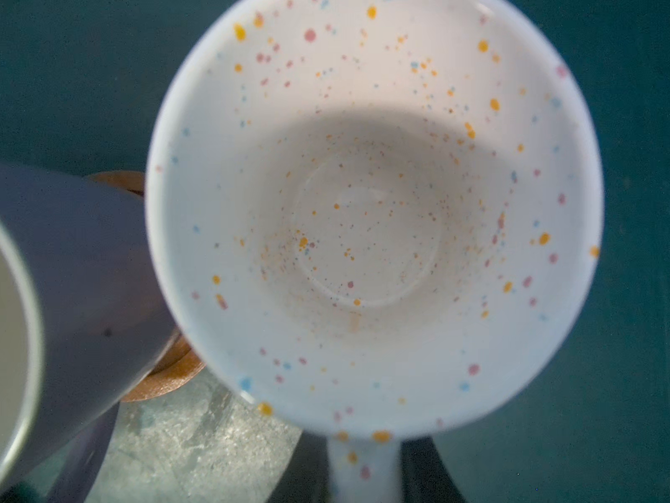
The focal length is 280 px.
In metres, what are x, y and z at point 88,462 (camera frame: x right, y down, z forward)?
(-0.096, 0.077, 0.125)

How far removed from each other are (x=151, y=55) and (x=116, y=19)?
0.03 m

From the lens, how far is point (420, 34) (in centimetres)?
5.6

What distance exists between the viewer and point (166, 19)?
151 millimetres

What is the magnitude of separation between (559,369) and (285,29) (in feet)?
0.69

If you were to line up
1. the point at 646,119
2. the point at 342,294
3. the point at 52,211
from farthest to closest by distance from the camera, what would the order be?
the point at 646,119 → the point at 342,294 → the point at 52,211

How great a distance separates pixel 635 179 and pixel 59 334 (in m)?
0.26

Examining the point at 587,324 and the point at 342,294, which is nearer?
the point at 342,294

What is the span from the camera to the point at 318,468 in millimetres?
66

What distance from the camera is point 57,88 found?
15.5 centimetres

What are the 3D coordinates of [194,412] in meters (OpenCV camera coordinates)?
(-0.076, 0.082, 0.168)

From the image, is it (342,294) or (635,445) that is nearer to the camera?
(342,294)

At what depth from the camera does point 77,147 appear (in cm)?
15.7

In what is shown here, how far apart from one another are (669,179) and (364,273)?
197 mm

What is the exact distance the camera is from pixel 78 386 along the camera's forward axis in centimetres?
8.1

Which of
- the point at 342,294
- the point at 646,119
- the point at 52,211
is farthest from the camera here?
the point at 646,119

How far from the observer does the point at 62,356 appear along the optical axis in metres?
0.07

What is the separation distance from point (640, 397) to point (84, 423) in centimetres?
27.2

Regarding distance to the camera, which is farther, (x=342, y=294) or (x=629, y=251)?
(x=629, y=251)

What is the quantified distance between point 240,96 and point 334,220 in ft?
0.24

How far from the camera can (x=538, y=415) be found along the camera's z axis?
0.17 metres

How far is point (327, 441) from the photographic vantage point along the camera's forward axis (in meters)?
0.07

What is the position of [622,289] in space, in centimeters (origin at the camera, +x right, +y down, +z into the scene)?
(17.4, 2.2, 15.9)
